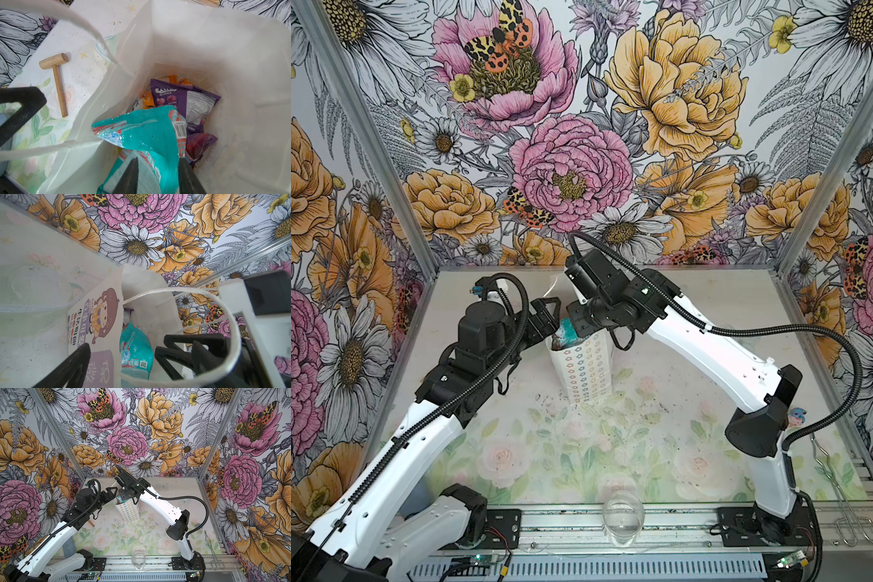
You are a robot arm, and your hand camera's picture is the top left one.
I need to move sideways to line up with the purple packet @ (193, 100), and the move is 6.3 centimeters to the right.
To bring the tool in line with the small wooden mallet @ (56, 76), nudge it left.
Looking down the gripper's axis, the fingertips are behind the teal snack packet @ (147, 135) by 3.2 centimeters.
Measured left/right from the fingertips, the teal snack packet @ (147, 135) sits 0.9 centimeters to the left.
